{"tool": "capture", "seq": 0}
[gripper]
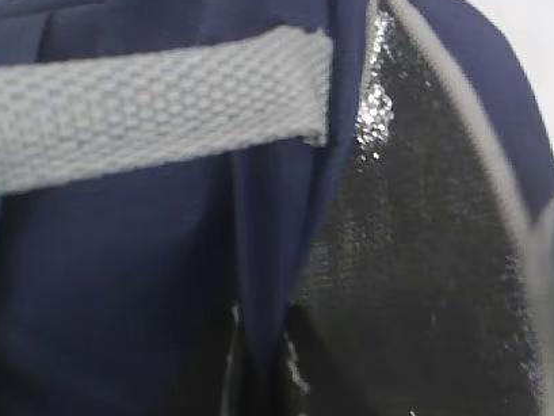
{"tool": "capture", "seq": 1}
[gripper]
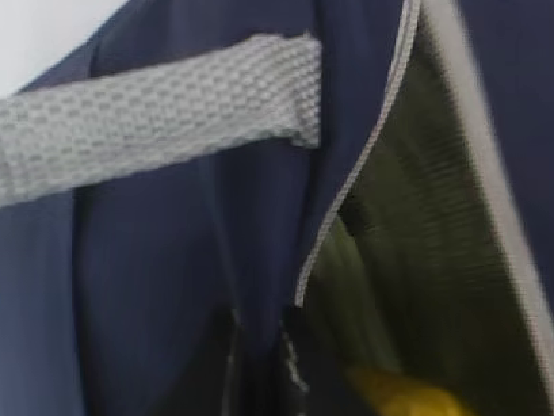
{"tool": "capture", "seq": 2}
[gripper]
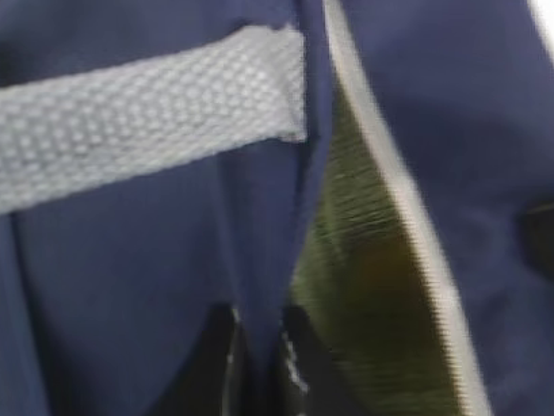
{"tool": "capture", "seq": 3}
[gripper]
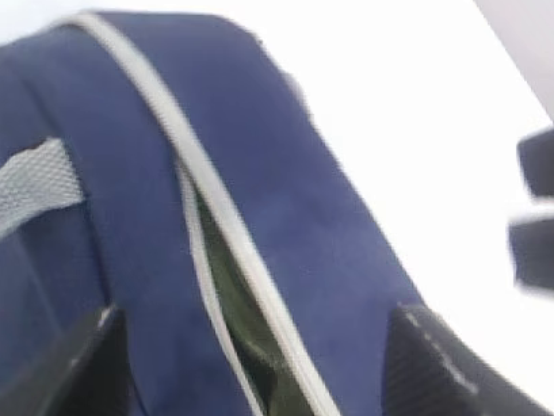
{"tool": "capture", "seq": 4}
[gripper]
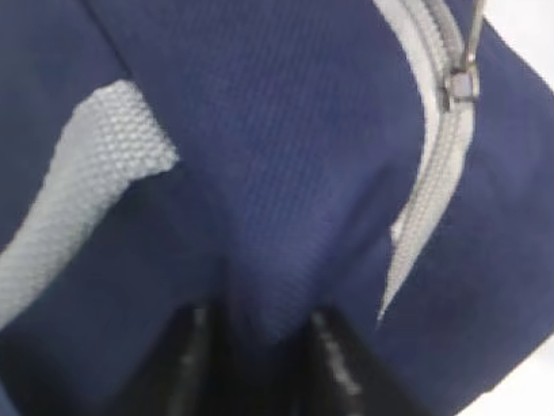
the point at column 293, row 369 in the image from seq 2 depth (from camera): 9.4 centimetres.
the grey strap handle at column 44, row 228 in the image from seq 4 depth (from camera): 11.1 centimetres.
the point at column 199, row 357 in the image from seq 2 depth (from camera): 9.6 centimetres.
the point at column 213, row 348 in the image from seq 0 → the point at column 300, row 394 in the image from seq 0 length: 1.7 centimetres.
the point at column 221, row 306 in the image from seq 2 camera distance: 11.5 centimetres.
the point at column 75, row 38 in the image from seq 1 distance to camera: 34.6 centimetres.
